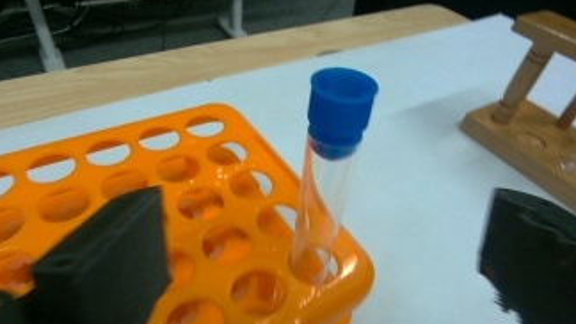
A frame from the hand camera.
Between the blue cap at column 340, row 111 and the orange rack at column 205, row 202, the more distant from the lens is the orange rack.
